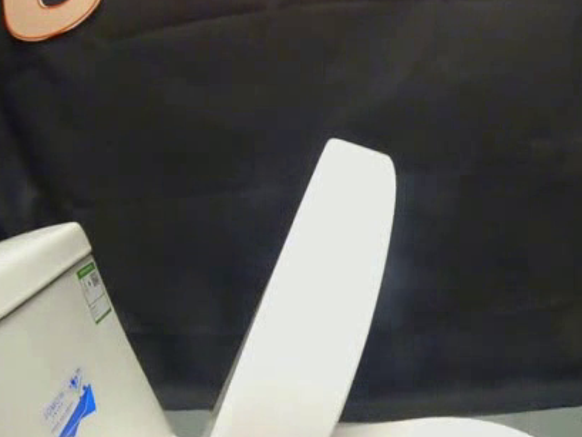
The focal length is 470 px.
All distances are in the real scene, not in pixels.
* **point (209,207) distance from point (12,106):** 580 millimeters
* **estimated depth of point (209,207):** 973 millimeters
* **depth to point (12,106):** 951 millimeters
* **point (531,301) camera depth:** 955 millimeters
* **camera depth of point (382,84):** 862 millimeters
* **point (478,395) depth (from camera):** 1036 millimeters
